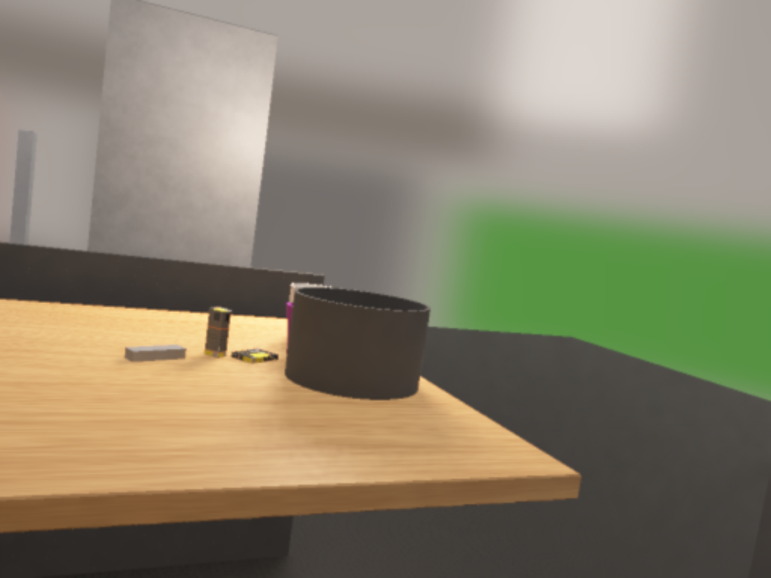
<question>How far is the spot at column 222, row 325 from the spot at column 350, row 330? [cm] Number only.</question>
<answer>25.2</answer>
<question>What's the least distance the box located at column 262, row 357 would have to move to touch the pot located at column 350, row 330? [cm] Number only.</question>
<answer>3.9</answer>
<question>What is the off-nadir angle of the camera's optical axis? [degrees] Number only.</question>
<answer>84</answer>
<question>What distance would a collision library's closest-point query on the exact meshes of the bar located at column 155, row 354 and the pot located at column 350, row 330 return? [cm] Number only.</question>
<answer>15.7</answer>
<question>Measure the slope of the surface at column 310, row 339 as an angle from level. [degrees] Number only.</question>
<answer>90</answer>
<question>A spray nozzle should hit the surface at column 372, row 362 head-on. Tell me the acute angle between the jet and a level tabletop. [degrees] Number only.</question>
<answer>0</answer>
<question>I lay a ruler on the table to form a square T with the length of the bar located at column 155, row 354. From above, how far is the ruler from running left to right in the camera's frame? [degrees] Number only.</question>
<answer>42</answer>
